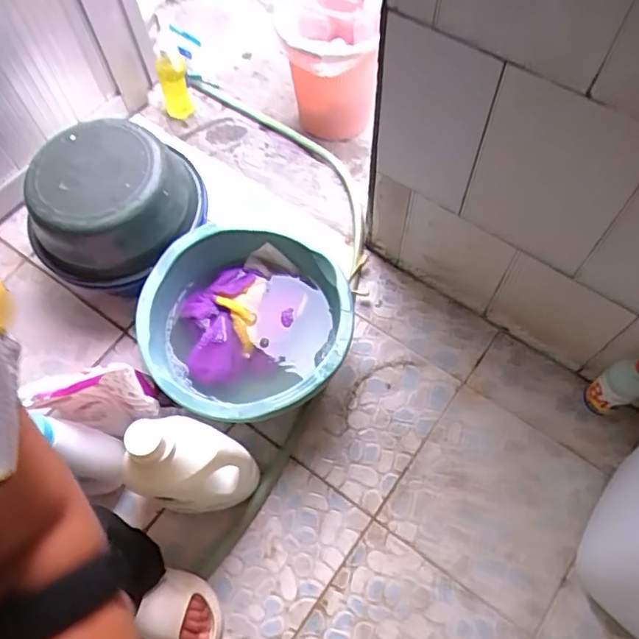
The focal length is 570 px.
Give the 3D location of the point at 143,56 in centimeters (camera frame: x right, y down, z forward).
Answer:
(-44.0, -65.7, 142.3)

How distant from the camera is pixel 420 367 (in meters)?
1.074

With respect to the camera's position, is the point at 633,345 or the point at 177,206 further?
the point at 177,206

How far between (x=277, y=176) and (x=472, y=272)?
525mm

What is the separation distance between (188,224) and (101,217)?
155 mm

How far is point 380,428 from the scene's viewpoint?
102.1 centimetres

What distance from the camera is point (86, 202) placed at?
0.993m

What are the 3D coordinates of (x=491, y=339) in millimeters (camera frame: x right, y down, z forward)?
(335, 38, 1110)

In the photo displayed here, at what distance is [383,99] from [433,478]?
0.621 metres

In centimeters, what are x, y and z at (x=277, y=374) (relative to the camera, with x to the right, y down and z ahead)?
(-7.1, 9.4, 97.8)

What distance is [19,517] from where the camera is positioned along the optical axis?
25.9 cm

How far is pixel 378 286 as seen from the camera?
3.717 feet

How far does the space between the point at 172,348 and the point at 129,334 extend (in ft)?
0.583

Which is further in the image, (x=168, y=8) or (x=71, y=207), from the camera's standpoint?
(x=168, y=8)

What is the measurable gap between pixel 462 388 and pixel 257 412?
395 mm

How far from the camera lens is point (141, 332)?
95.7cm

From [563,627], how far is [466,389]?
1.314ft

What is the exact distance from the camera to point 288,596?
906mm

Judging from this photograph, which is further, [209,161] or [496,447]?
[209,161]

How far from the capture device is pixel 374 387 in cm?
106.0

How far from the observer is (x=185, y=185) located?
1.076 meters

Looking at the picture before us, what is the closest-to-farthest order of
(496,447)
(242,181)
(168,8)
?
(496,447)
(242,181)
(168,8)

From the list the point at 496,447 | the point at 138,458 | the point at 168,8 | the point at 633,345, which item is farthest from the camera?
the point at 168,8
